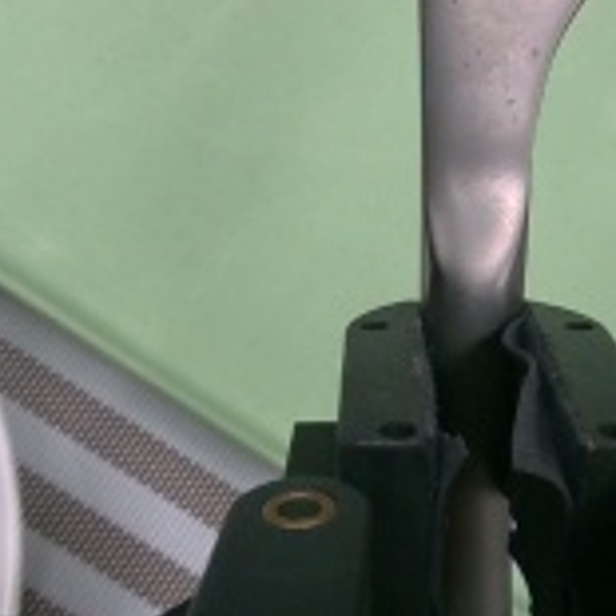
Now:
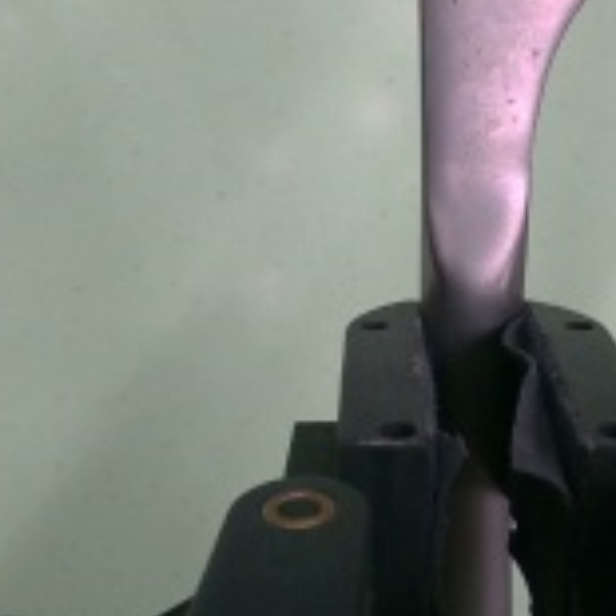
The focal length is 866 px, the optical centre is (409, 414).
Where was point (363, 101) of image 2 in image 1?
hidden
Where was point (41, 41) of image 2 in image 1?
out of view
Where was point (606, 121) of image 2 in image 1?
out of view
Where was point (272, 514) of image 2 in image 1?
on the gripper
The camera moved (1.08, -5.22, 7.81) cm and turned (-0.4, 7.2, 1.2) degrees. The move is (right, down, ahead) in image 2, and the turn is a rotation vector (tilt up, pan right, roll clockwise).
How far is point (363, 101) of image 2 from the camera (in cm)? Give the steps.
In image 1: hidden, so can't triangulate
Estimated depth ≈ 18.1 cm
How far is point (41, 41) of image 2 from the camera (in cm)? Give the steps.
In image 1: out of view, so can't triangulate
Estimated depth ≈ 16.2 cm
